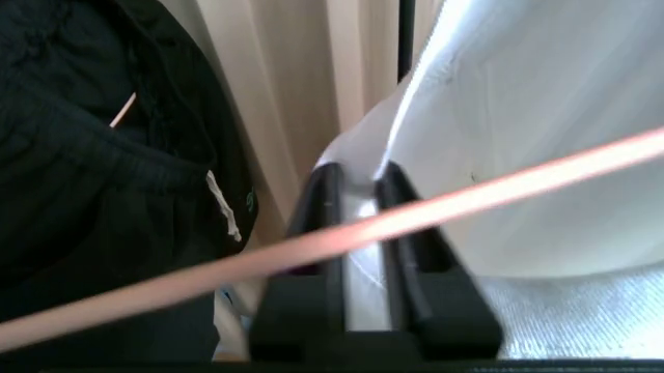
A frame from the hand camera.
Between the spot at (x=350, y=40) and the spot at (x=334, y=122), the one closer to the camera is the spot at (x=350, y=40).
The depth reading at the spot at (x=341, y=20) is 61.5 centimetres.
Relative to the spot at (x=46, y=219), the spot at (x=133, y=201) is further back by 5.1 centimetres.
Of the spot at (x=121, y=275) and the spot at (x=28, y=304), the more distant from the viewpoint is the spot at (x=121, y=275).
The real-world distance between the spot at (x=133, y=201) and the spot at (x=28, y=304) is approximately 9.7 centimetres.
